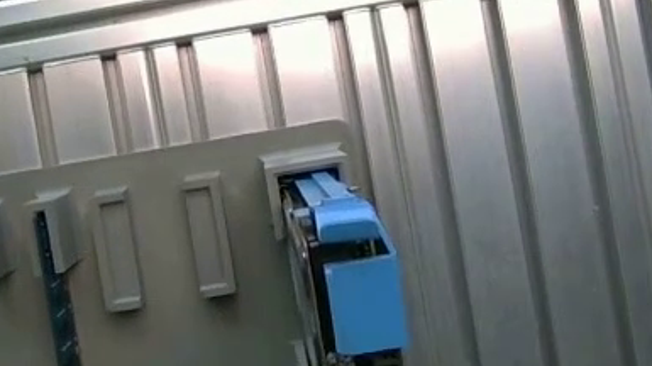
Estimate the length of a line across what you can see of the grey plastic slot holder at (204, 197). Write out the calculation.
Physical span: about 5.9 cm
Edges: (199, 175), (218, 296)
Span in the image = sqrt((218 - 199)^2 + (296 - 175)^2) = 122 px
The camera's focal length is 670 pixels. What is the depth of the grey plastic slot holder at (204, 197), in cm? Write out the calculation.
Distance = focal length * physical span / span in the image = 670 * 5.9 / 122 = 32.4 cm
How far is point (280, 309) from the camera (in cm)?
33.7
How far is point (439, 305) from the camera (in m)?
0.346
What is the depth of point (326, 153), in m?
0.331
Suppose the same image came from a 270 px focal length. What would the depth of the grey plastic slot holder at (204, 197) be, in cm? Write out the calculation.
Distance = focal length * physical span / span in the image = 270 * 5.9 / 122 = 13.1 cm
